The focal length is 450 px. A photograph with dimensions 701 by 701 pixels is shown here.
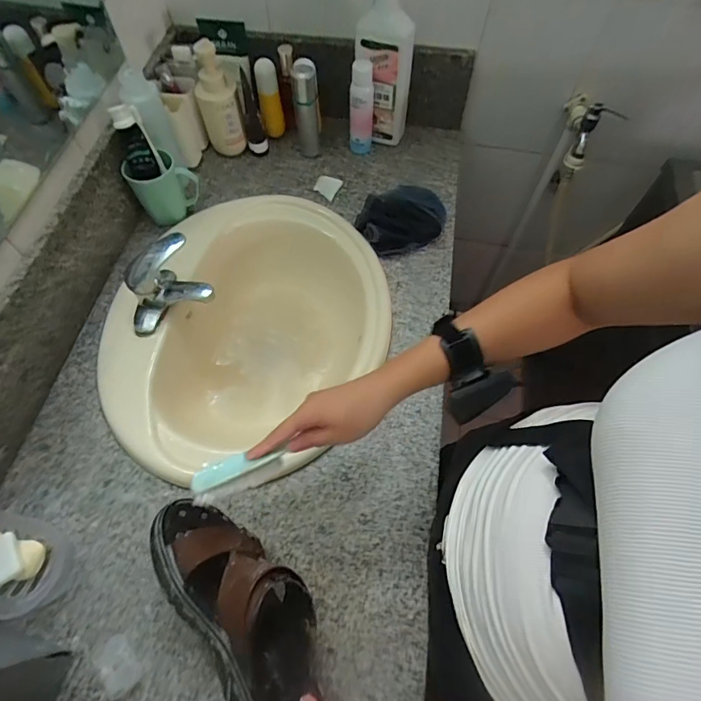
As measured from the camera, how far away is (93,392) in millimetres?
676

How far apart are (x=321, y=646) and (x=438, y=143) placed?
0.91 meters

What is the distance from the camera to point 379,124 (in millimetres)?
874

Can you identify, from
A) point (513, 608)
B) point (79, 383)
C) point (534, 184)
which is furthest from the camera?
point (534, 184)

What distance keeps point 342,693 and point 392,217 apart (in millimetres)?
692

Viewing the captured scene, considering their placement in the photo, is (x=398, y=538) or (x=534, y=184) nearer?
(x=398, y=538)

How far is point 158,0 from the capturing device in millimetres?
808

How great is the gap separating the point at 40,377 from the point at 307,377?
408mm

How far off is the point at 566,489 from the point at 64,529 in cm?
60.5

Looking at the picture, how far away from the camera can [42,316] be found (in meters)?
0.64

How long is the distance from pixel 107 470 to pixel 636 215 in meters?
1.10

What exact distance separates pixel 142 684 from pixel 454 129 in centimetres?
106.1

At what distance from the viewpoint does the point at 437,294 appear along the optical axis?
75.9cm

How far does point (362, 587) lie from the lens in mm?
558

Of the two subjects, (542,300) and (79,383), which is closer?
(542,300)

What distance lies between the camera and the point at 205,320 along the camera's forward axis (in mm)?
786

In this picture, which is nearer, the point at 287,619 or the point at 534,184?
the point at 287,619

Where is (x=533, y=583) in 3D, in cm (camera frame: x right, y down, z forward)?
(13.3, 17.0, 32.7)

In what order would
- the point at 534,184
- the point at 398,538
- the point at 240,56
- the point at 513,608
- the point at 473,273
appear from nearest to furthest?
the point at 513,608
the point at 398,538
the point at 240,56
the point at 534,184
the point at 473,273

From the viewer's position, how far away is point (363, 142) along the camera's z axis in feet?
2.93

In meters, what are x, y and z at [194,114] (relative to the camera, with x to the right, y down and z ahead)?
(-0.285, -0.431, 0.820)

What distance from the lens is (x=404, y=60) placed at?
2.499 feet

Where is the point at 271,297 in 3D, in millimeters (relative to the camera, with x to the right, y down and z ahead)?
(-147, -99, 841)
